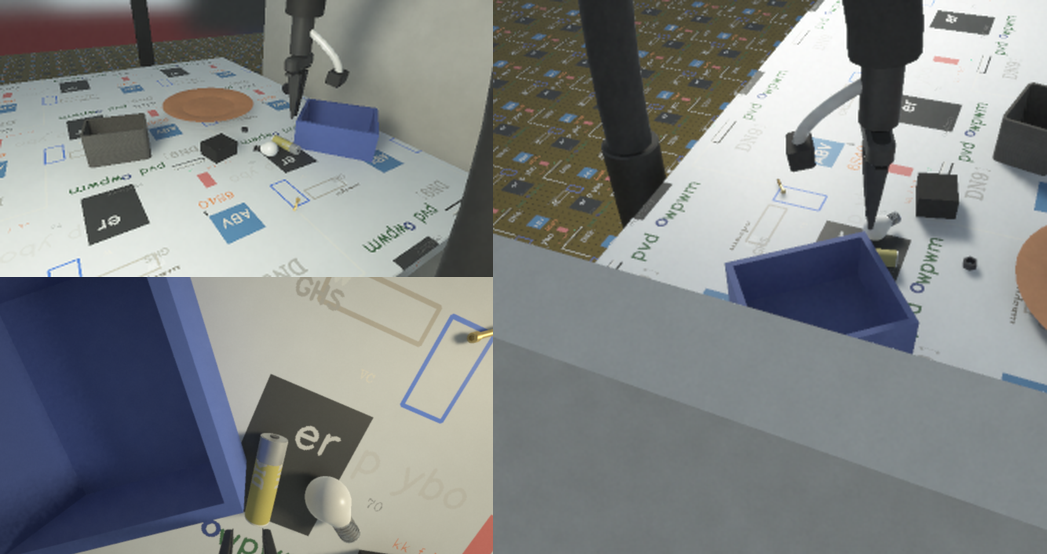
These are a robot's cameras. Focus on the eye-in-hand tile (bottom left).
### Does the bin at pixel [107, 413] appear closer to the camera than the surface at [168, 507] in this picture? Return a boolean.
false

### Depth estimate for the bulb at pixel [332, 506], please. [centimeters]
15

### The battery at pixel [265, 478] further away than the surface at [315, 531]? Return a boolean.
false

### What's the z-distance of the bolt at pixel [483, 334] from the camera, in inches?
6

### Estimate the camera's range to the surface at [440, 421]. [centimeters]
17

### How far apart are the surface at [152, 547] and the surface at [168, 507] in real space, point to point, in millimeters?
108

